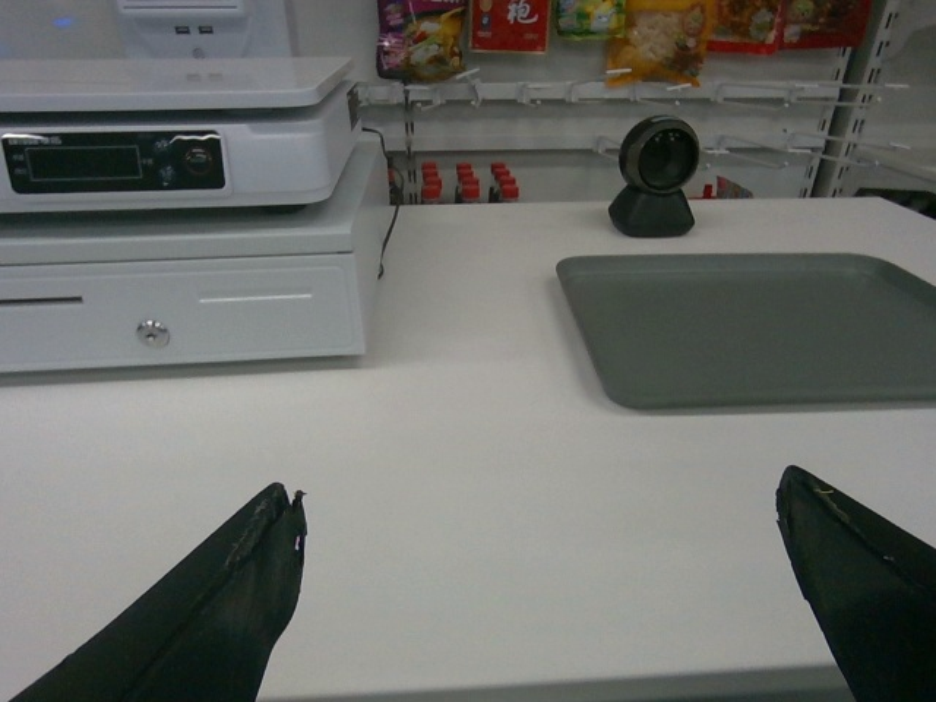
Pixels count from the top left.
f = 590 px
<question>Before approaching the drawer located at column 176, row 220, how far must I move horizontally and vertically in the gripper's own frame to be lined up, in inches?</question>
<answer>left: 8.8 inches and down: 2.3 inches</answer>
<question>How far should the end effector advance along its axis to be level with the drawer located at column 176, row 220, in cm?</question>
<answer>34.3 centimetres</answer>
